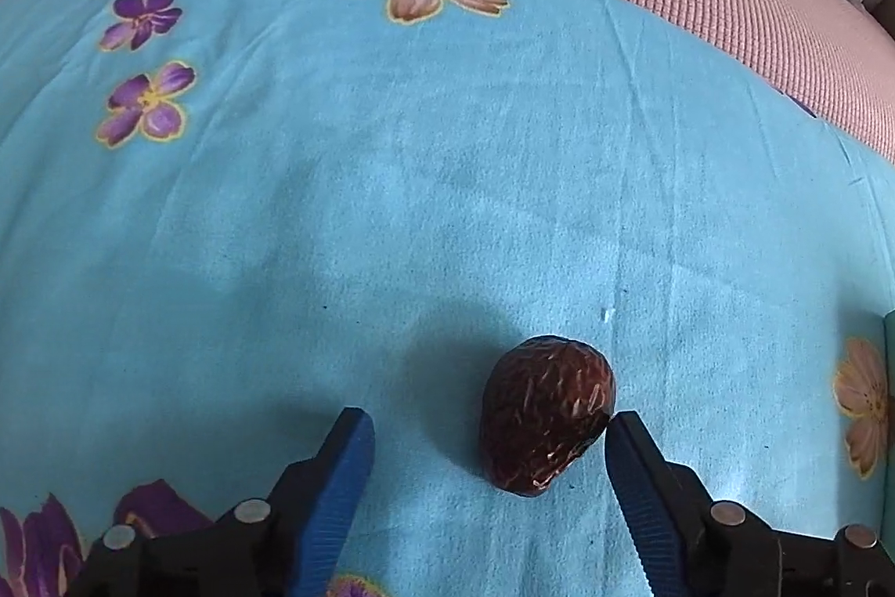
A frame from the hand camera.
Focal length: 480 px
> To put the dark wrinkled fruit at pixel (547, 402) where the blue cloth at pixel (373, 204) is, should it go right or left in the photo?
left
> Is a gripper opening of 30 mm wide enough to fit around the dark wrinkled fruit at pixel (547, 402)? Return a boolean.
False
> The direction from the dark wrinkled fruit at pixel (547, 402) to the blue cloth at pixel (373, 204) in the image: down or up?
up
